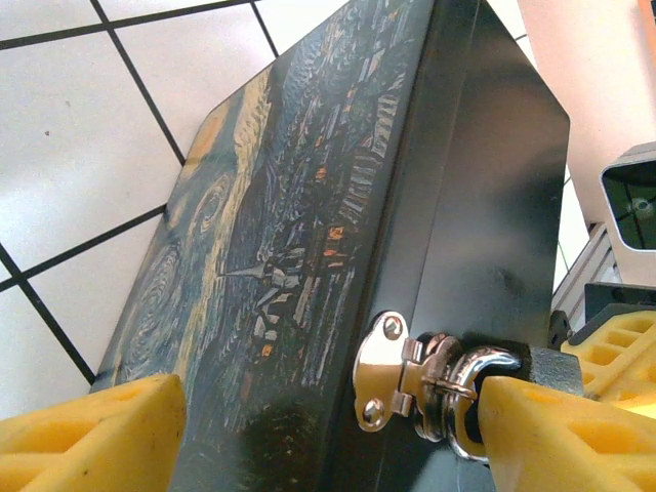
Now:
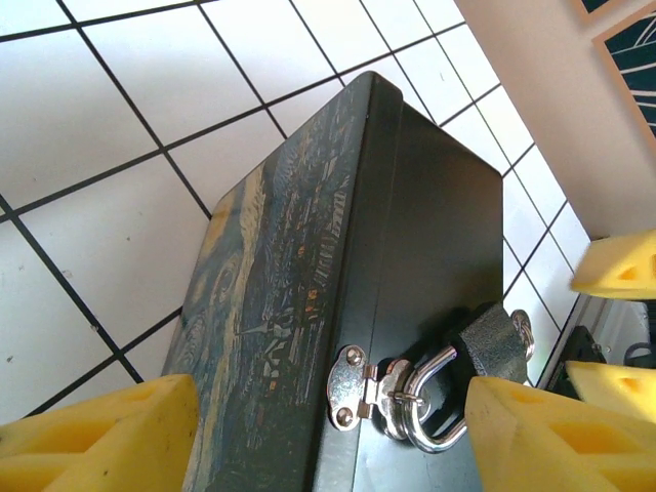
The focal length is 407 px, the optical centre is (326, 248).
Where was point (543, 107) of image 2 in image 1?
[567, 70]
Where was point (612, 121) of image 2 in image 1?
[638, 97]
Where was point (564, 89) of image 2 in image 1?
[594, 53]
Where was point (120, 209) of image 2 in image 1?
[39, 93]
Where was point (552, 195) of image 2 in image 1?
hidden
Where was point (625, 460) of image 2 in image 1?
on the gripper
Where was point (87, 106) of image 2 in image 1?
out of view
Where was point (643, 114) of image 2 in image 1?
out of view
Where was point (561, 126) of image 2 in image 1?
[581, 95]
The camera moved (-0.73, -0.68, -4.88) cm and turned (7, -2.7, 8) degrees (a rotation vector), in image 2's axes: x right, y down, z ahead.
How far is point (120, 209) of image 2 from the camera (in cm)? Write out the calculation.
In image 1: (39, 93)
Lens distortion: small
With the camera's turn undone = (39, 93) rotated by (-7, 2.7, -8) degrees = (61, 188)
Disparity in x = 61 - 120 = -59 px
Pixels from centre = 61 - 326 = -265 px
Depth = (focal length * move right - pixels from centre * move ahead) / disparity = (407 * (-0.73) - (-265) * (-4.88)) / (-59) = (-297.11 - 1293.2) / (-59) = -1590.31 / (-59) = 27.0 cm
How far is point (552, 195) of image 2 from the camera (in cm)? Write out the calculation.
In image 1: hidden, so can't triangulate
Estimated depth ≈ 58.7 cm
